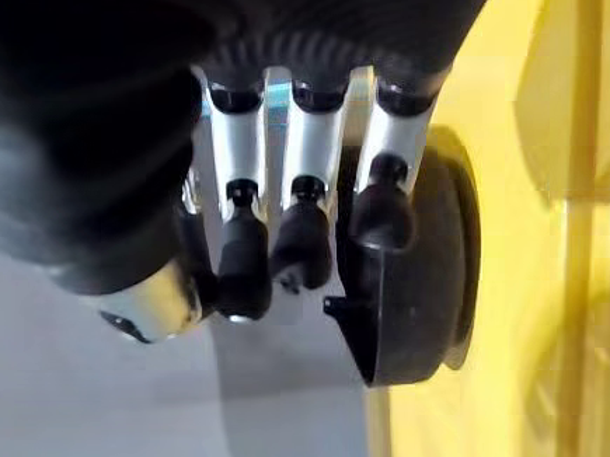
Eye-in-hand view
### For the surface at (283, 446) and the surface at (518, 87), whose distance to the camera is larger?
The surface at (283, 446).

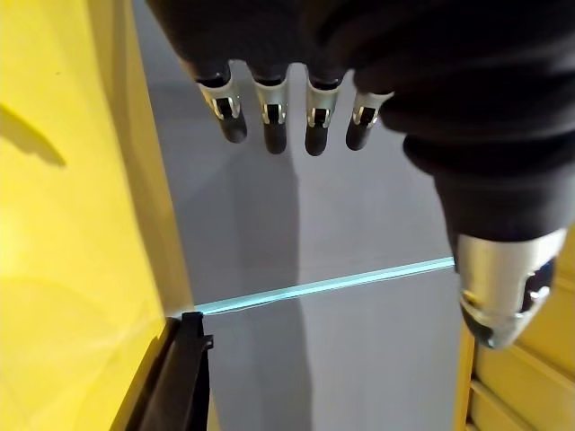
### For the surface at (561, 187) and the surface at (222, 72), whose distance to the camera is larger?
The surface at (222, 72).

